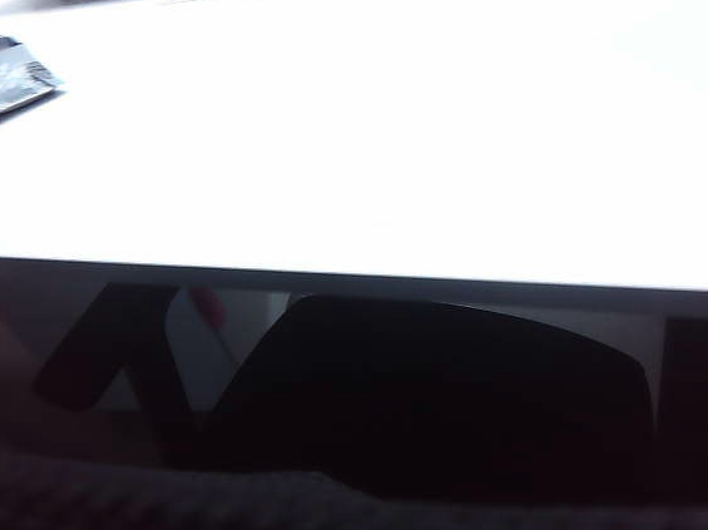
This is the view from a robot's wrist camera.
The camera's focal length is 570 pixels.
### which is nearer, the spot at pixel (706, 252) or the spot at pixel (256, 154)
The spot at pixel (706, 252).

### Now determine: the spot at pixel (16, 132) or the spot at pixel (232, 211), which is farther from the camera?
The spot at pixel (16, 132).

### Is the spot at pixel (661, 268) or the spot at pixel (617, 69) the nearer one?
The spot at pixel (661, 268).

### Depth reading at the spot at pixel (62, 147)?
63.3 centimetres.

